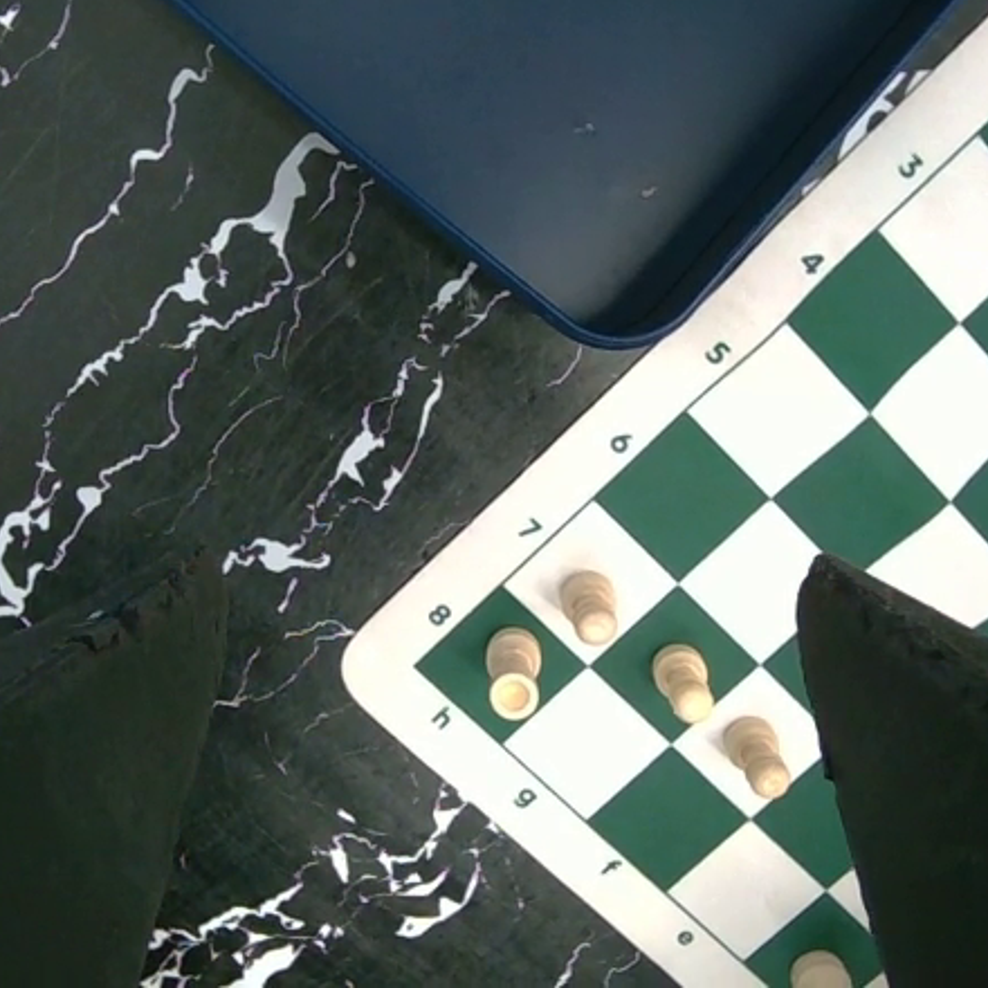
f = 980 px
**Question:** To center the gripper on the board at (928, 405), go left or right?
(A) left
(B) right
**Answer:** B

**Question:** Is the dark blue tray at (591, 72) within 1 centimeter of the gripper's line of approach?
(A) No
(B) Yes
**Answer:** A

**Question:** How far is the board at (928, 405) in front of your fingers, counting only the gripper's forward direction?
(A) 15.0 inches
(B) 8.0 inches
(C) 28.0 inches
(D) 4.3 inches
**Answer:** D

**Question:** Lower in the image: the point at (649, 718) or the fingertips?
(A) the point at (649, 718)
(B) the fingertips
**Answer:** A

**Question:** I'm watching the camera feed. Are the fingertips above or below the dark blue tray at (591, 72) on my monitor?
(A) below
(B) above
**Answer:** A

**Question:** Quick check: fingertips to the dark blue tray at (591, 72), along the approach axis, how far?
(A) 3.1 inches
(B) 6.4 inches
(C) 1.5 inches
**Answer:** B

